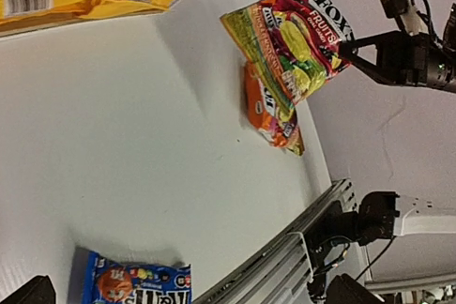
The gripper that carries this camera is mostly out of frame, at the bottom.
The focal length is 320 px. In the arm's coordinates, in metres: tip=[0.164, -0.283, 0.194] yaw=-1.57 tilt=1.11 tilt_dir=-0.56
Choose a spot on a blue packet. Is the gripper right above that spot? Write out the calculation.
Blue packet: pixel (120, 292)
Where the gripper would land: (16, 267)
Offset right in the image ≈ 0.088 m
Offset up in the image ≈ -0.014 m
Image right, in the arm's axes = (cos(yaw), sin(yaw)) = (cos(-1.57), sin(-1.57)) = (0.001, -1.000)
Image up, in the arm's axes = (-sin(yaw), cos(yaw)) = (1.000, 0.001)
Move = offset right × image right + offset up × image up = 0.088 × (0.001, -1.000) + (-0.014) × (1.000, 0.001) = (-0.014, -0.088) m
New position = tip + move = (0.164, -0.283) + (-0.014, -0.088) = (0.150, -0.371) m
Length of the move = √((-0.014)² + (-0.088)²) = 0.089 m
Lined up (within 0.02 m)? 0.089 ≥ 0.02, so no
